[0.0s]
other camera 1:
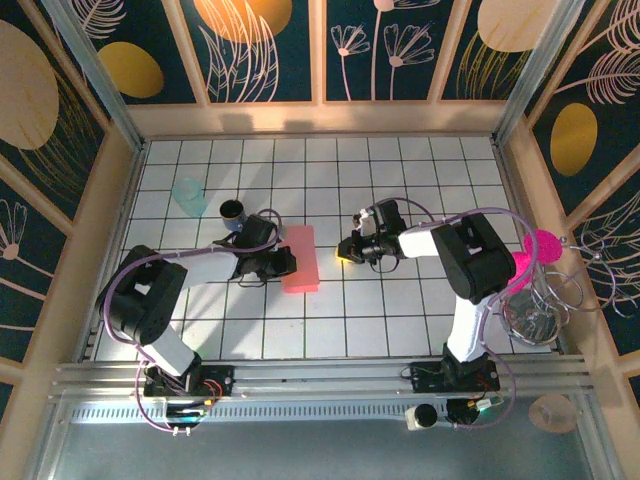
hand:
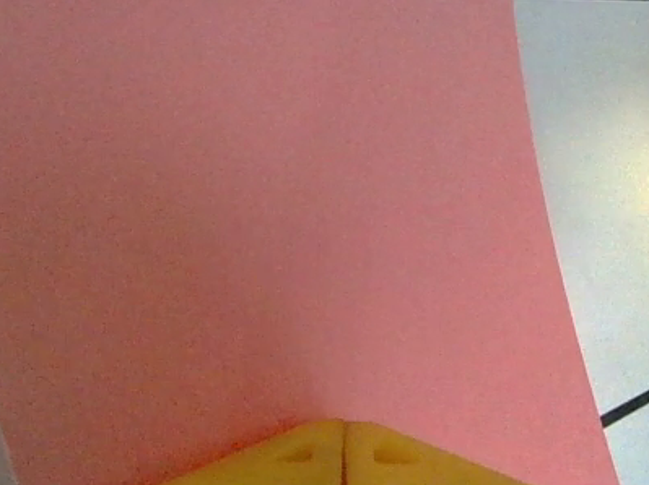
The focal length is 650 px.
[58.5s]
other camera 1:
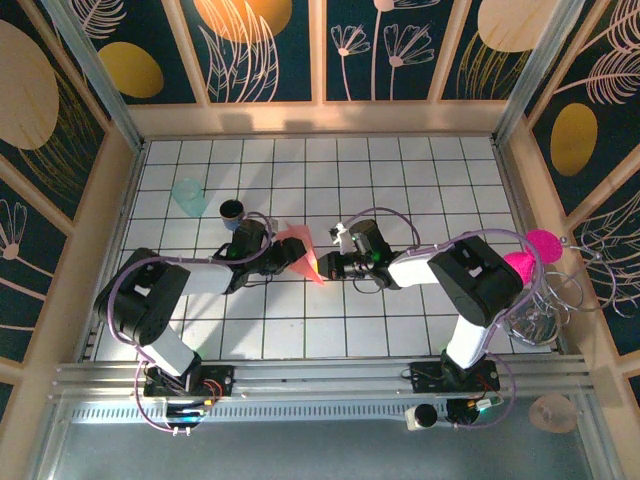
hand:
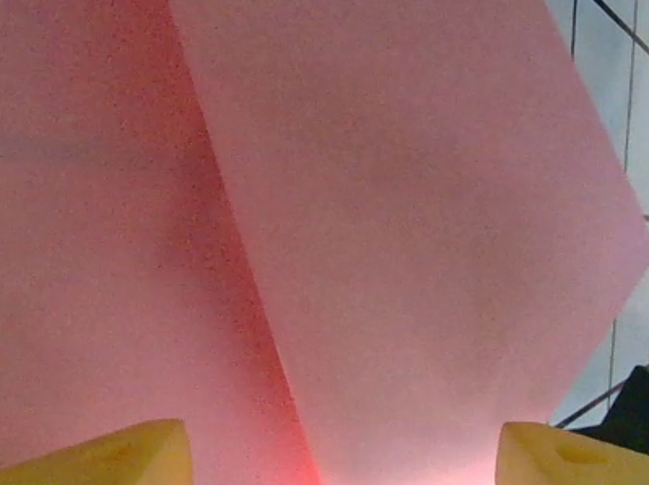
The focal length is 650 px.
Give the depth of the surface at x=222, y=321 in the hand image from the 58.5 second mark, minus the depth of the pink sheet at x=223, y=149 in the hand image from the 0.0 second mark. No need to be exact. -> 4 cm
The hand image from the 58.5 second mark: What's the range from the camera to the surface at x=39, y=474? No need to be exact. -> about 8 cm
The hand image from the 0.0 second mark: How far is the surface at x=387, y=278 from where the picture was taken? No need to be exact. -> about 11 cm
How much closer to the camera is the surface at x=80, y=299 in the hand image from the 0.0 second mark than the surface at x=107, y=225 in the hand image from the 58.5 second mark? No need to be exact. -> 2 cm
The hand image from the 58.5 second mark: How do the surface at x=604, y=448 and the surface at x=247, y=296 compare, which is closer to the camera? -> the surface at x=604, y=448
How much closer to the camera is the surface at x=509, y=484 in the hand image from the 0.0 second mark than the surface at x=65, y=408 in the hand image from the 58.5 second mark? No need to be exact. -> 3 cm
